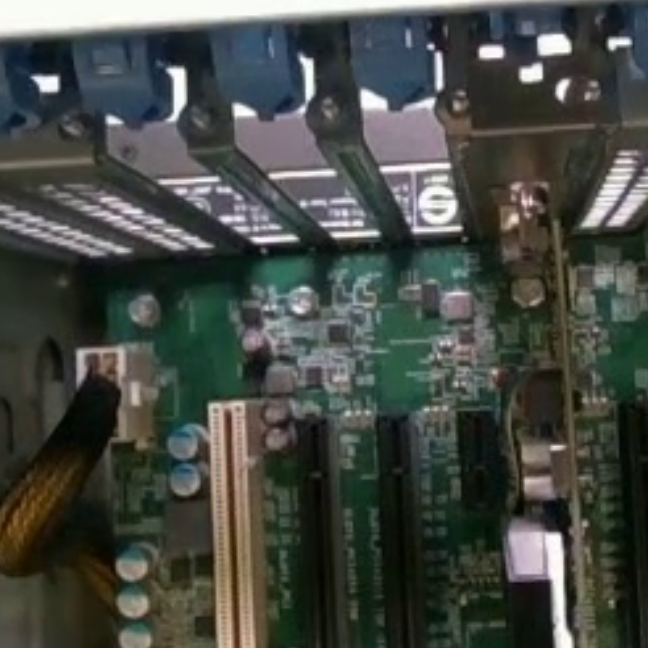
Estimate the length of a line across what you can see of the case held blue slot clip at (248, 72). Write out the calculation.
Physical size ≈ 1.2 cm
Edge pixels: (217, 78), (300, 64)
Apparent size = √((300 - 217)² + (78 - 64)²) = 84 px
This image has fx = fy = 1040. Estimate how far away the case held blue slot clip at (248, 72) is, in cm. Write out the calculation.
Distance from the camera = focal length × physical size / apparent size = 1040 × 1.2 / 84 = 14.9 cm
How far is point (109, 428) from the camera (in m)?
0.216
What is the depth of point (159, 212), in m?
0.214
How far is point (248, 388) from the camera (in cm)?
27.2
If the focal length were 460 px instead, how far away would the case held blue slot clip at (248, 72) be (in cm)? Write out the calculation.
Distance from the camera = focal length × physical size / apparent size = 460 × 1.2 / 84 = 6.6 cm
